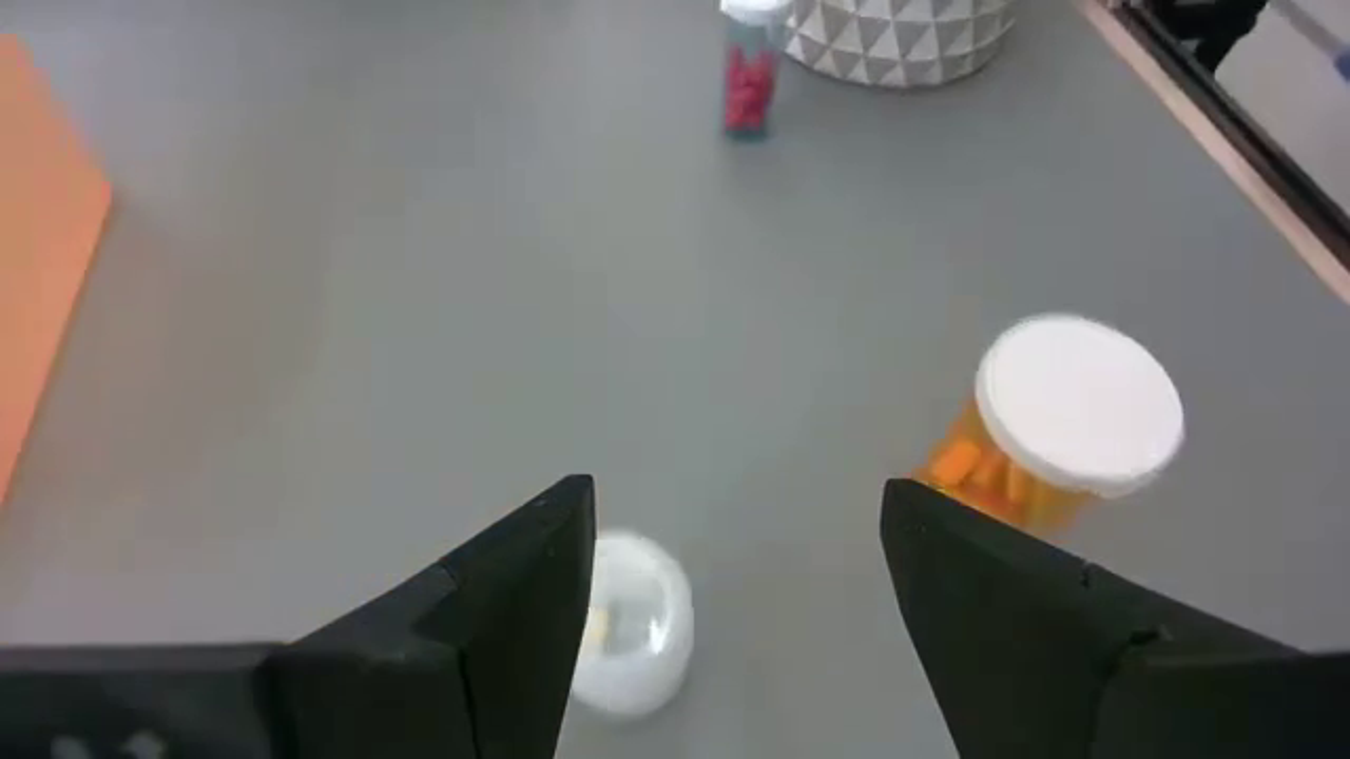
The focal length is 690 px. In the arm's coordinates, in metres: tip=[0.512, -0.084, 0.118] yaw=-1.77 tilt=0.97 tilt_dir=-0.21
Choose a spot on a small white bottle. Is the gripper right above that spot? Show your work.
Small white bottle: at (629, 618)
Spot straight below the gripper: (715, 660)
Offset right in the picture ≈ -0.020 m
Offset up in the picture ≈ -0.007 m (measured in the arm's xy plane; from this camera angle, the point appears above the landing spot)
Picture right, in the arm's axes = (cos(yaw), sin(yaw)) = (cos(-1.77), sin(-1.77)) = (-0.198, -0.980)
Picture up, in the arm's axes = (-sin(yaw), cos(yaw)) = (0.980, -0.198)
Move = offset right × picture right + offset up × picture up = -0.020 × (-0.198, -0.980) + (-0.007) × (0.980, -0.198) = (-0.003, 0.021) m
Goal = tip + move = (0.512, -0.084) + (-0.003, 0.021) = (0.509, -0.063) m
Distance to move = √((-0.003)² + 0.021²) = 0.021 m
Lined up (within 0.02 m)? 0.021 ≥ 0.02, so no
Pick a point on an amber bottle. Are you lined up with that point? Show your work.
Amber bottle: at (1057, 431)
Spot straight below the gripper: (715, 660)
Offset right in the picture ≈ 0.078 m
Offset up in the picture ≈ 0.035 m
Picture right, in the arm's axes = (cos(yaw), sin(yaw)) = (cos(-1.77), sin(-1.77)) = (-0.198, -0.980)
Picture up, in the arm's axes = (-sin(yaw), cos(yaw)) = (0.980, -0.198)
Move = offset right × picture right + offset up × picture up = 0.078 × (-0.198, -0.980) + 0.035 × (0.980, -0.198) = (0.019, -0.083) m
Goal = tip + move = (0.512, -0.084) + (0.019, -0.083) = (0.531, -0.167) m
Distance to move = √(0.019² + (-0.083)²) = 0.085 m
Lined up (within 0.02 m)? 0.085 ≥ 0.02, so no
